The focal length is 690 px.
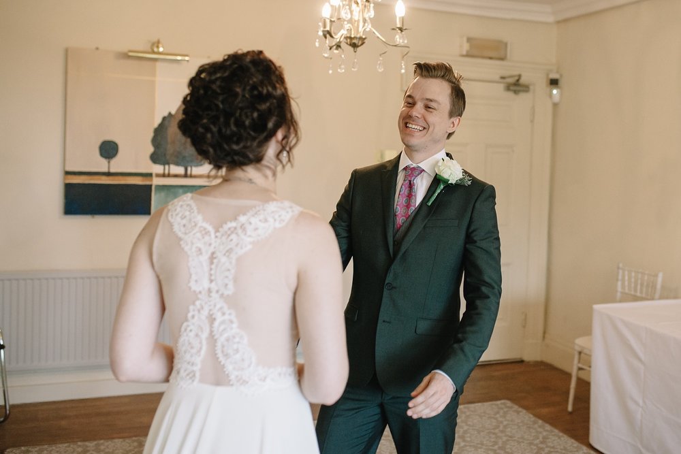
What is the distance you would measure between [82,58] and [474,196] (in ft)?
10.5

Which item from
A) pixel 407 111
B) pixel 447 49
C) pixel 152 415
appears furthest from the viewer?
pixel 447 49

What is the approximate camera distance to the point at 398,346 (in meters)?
2.10

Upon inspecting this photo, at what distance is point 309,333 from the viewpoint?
4.49 feet

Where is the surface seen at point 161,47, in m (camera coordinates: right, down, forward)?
(-1.17, -1.17, 4.48)

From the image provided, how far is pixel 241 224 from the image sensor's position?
4.52 feet

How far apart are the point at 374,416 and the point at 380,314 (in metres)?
0.32

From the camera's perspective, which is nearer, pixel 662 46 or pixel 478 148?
pixel 662 46

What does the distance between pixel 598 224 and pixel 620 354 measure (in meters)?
1.73

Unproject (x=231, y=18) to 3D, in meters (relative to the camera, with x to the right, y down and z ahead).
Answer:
(-0.74, -1.42, 4.67)

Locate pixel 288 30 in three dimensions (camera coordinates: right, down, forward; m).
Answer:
(-0.36, -1.37, 4.80)

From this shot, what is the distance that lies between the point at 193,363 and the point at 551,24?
4.94 m

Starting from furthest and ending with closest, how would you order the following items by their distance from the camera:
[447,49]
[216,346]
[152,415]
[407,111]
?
1. [447,49]
2. [152,415]
3. [407,111]
4. [216,346]

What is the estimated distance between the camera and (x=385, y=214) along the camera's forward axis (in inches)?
85.5

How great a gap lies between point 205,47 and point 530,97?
2.61 metres

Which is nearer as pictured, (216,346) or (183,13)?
(216,346)

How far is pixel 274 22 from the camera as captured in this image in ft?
15.6

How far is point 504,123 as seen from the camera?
18.1 ft

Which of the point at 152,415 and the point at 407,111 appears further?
the point at 152,415

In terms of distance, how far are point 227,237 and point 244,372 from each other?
28cm

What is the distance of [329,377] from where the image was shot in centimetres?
141

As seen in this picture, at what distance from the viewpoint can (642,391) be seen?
11.2 feet

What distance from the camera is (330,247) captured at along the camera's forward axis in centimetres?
138
